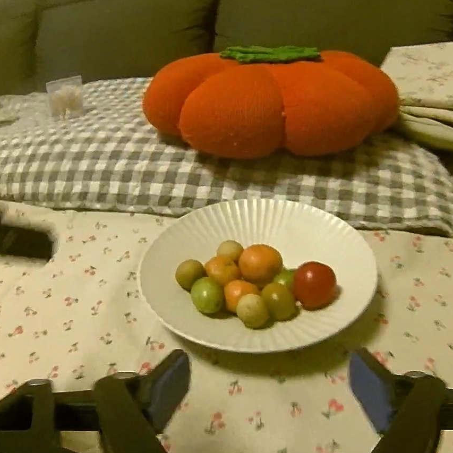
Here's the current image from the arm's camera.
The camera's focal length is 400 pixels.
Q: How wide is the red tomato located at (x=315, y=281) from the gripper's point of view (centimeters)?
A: 3.6 cm
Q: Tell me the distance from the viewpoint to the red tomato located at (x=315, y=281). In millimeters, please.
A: 327 mm
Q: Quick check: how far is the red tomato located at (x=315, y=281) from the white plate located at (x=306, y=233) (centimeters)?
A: 9.7 cm
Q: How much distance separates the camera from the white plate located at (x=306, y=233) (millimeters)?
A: 413 mm
